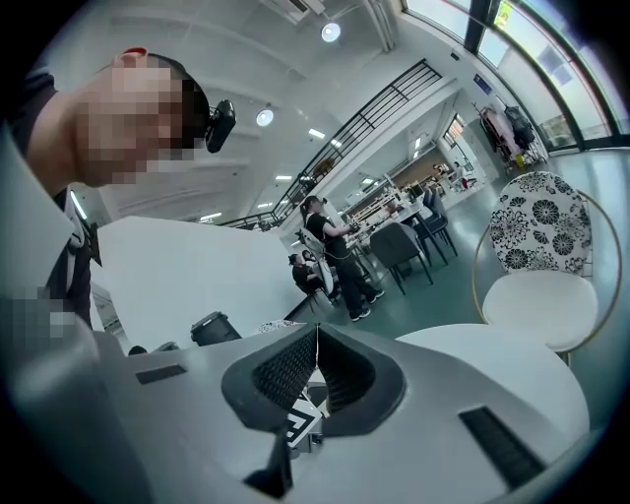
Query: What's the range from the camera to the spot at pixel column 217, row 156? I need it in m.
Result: The spot at pixel column 217, row 156 sits about 4.42 m away.
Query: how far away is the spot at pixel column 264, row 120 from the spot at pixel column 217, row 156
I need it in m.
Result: 2.60 m or so.
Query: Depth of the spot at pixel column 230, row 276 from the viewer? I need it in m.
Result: Somewhere near 2.78 m.
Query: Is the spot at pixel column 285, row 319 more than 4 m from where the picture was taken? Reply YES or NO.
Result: NO
